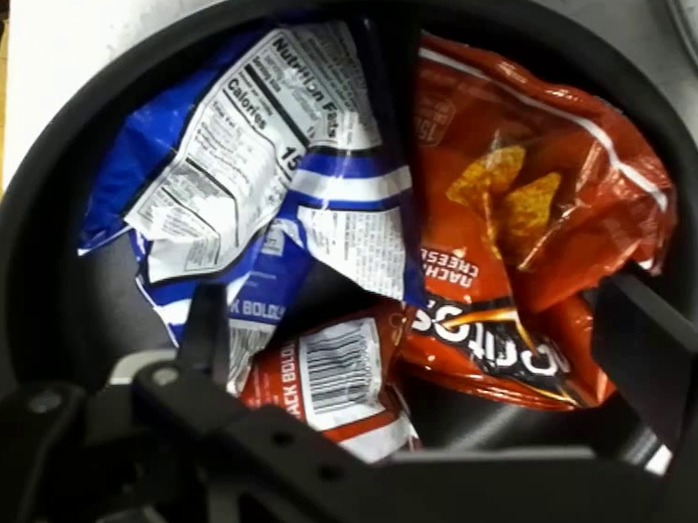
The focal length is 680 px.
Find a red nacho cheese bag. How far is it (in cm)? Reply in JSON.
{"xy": [543, 186], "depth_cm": 24.4}
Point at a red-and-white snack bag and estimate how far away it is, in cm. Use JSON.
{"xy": [316, 374], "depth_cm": 27.7}
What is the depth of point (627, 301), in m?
0.144
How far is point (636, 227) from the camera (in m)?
0.242
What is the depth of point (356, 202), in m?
0.234
